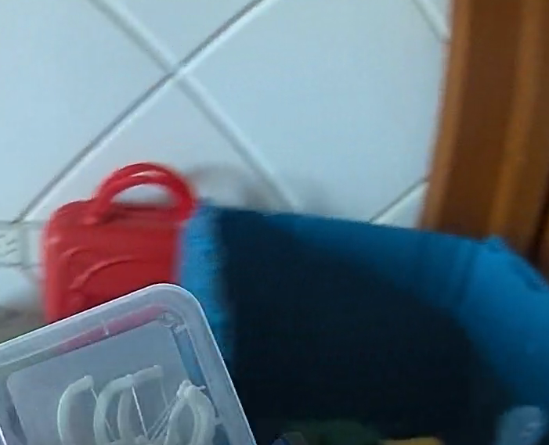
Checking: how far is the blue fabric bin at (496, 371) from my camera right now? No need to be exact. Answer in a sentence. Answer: The range from the camera to the blue fabric bin at (496, 371) is 54 cm.
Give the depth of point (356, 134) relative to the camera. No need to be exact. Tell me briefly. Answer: The depth of point (356, 134) is 81 cm.
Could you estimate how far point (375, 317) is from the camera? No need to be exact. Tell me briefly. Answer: The camera's distance to point (375, 317) comes out to 61 cm.
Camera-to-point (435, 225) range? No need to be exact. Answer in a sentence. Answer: Seen from the camera, point (435, 225) lies at a depth of 79 cm.
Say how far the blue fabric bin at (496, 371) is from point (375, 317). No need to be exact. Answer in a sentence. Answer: The 3D distance between the blue fabric bin at (496, 371) and point (375, 317) comes to 18 cm.
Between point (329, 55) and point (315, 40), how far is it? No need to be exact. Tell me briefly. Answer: The distance from point (315, 40) to point (329, 55) is 3 cm.
